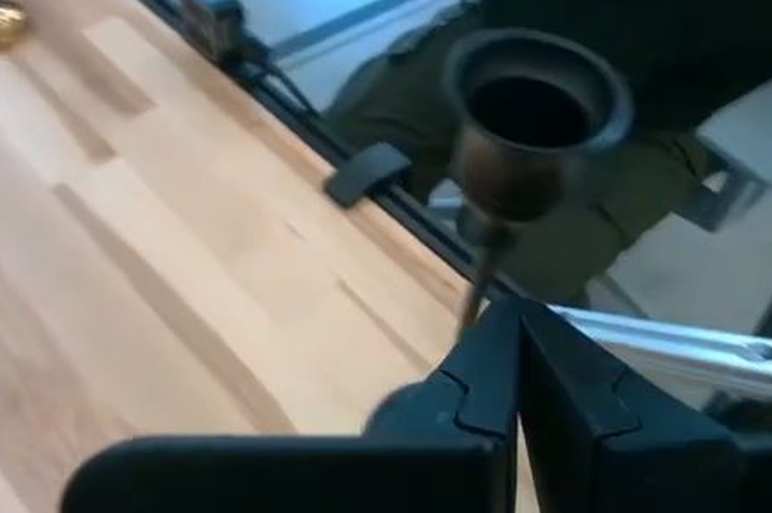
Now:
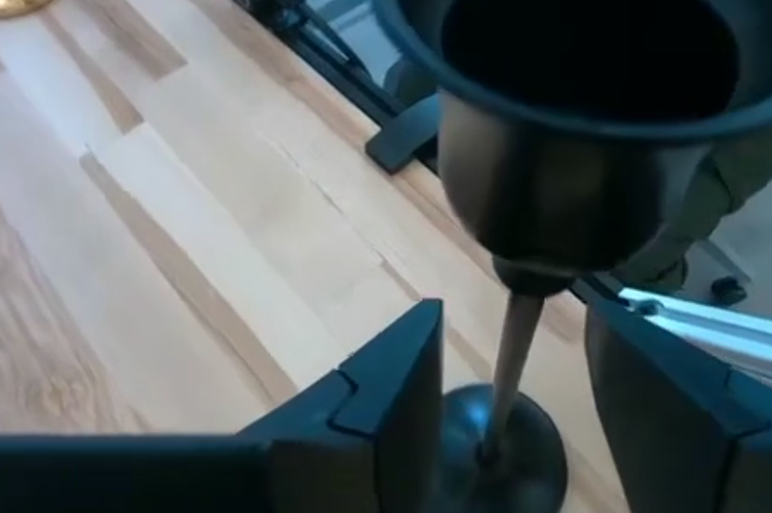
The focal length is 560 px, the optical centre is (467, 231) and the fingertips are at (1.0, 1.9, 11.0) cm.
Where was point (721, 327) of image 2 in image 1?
[611, 327]
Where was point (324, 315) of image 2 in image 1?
[289, 328]
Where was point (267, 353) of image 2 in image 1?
[238, 360]
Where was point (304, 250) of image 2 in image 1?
[271, 274]
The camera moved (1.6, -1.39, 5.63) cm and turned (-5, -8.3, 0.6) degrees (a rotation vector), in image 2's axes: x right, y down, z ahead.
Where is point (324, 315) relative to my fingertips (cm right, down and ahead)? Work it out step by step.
Match in image 1: (289, 328)
Lens distortion: small
Corrected for the turn = (289, 328) rotated by (5, 8.3, -0.6) degrees = (377, 277)
Parallax in x = 377 − 324 = 53 px
Pixels from centre = 377 − 467 = -90 px
Depth = (focal length × move right − pixels from centre × move ahead) / parallax = (560 × 1.6 − (-90) × 5.63) / 53 = (896 − (-506.7)) / 53 = 1402.7 / 53 = 26.5 cm
Right of the camera = (x − centre x) × depth / focal length = (324 − 467) × 26.5 / 560 = -6.8 cm
Down from the camera = (y − centre y) × depth / focal length = (315 − 231) × 26.5 / 560 = 4.0 cm
From the fingertips = (right, down, depth) − fingertips = (-6.8, 4.0, 26.5) − (1.0, 1.9, 11.0) = (-7.8, 2.1, 15.5) cm
Between the fingers? no
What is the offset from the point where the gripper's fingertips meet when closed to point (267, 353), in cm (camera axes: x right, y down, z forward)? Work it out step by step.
Match in image 1: (238, 360)
Lens distortion: small
Corrected for the turn = (238, 360) rotated by (5, 8.3, -0.6) degrees = (332, 307)
Parallax in x = 332 − 267 = 65 px
Pixels from centre = 332 − 467 = -135 px
Depth = (focal length × move right − pixels from centre × move ahead) / parallax = (560 × 1.6 − (-135) × 5.63) / 65 = (896 − (-760.05)) / 65 = 1656.05 / 65 = 25.5 cm
Right of the camera = (x − centre x) × depth / focal length = (267 − 467) × 25.5 / 560 = -9.1 cm
Down from the camera = (y − centre y) × depth / focal length = (353 − 231) × 25.5 / 560 = 5.6 cm
From the fingertips = (right, down, depth) − fingertips = (-9.1, 5.6, 25.5) − (1.0, 1.9, 11.0) = (-10.1, 3.7, 14.5) cm
Between the fingers? no
